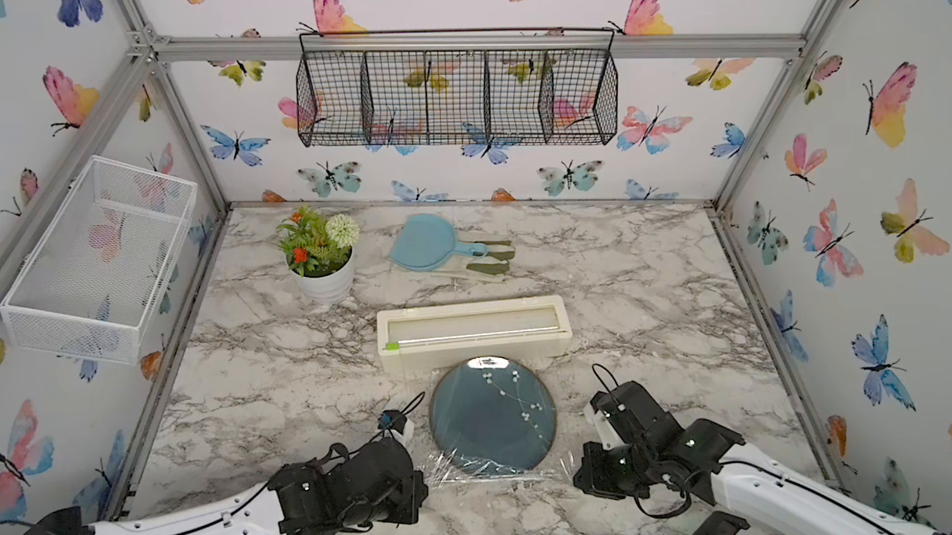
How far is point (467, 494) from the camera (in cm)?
83.2
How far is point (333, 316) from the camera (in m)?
1.041
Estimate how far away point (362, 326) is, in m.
1.026
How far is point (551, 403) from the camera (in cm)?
90.5
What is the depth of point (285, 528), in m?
0.556
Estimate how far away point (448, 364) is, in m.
0.949
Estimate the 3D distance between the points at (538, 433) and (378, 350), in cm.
30.3
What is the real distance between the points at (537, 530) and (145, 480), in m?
0.627
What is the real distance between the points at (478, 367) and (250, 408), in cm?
40.6
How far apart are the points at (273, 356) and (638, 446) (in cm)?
64.7
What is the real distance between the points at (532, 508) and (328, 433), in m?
0.356
